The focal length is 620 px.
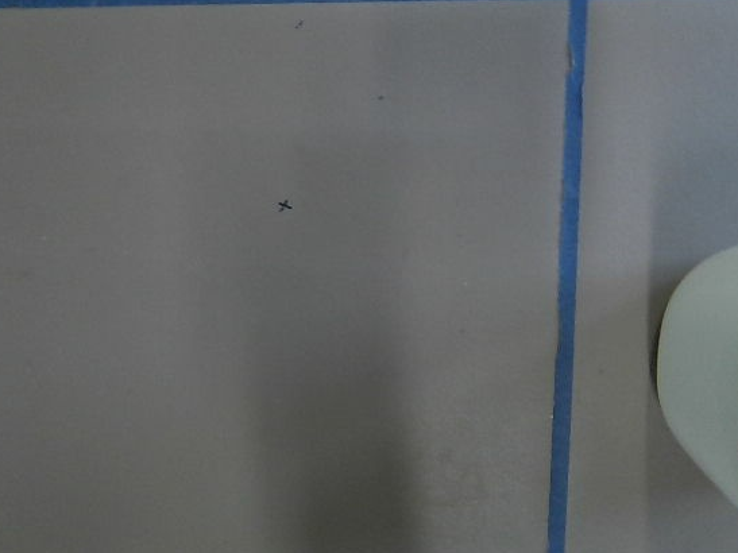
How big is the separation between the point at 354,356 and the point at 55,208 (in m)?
0.207

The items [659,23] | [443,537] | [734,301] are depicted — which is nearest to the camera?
[734,301]

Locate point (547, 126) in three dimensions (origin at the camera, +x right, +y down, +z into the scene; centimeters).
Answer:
(10.0, -8.5, 35.0)

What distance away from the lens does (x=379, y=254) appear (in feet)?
1.199

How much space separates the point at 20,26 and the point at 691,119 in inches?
15.84

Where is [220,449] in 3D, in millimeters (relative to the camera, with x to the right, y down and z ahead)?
(-91, 106, 384)

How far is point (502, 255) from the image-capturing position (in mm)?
357

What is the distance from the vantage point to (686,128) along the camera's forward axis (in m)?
0.342

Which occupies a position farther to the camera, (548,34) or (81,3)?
(81,3)

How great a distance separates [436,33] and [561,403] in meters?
0.224

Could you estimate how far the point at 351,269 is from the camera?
36.8 centimetres

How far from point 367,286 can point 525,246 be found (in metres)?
0.094

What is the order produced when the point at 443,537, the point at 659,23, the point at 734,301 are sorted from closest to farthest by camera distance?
the point at 734,301 → the point at 659,23 → the point at 443,537

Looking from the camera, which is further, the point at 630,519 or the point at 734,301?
the point at 630,519

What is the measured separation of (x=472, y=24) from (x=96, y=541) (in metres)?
0.390

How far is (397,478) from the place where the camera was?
0.372 metres

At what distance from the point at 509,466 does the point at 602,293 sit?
0.371ft

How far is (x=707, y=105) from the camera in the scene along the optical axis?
1.115ft

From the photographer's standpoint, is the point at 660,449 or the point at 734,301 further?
the point at 660,449

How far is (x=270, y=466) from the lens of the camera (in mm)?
381

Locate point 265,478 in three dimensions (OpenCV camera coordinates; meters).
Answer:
(-0.063, 0.123, 0.382)

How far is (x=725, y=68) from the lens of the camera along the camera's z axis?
0.338m

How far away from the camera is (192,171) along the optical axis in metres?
0.376
